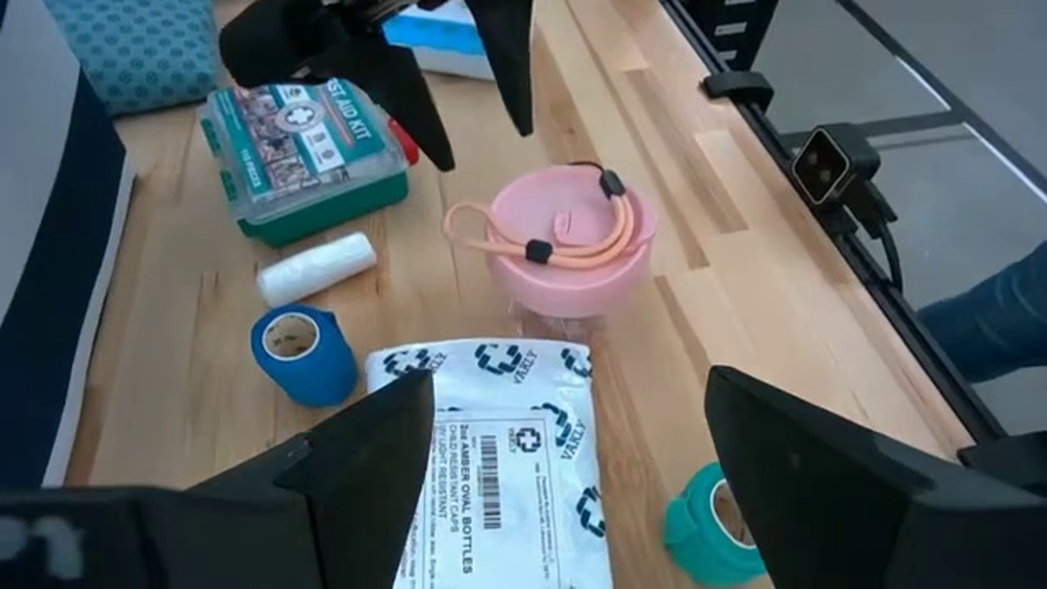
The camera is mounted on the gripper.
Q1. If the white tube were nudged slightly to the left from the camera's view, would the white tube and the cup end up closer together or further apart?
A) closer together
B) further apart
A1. B

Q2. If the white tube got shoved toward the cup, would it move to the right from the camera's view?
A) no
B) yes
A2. B

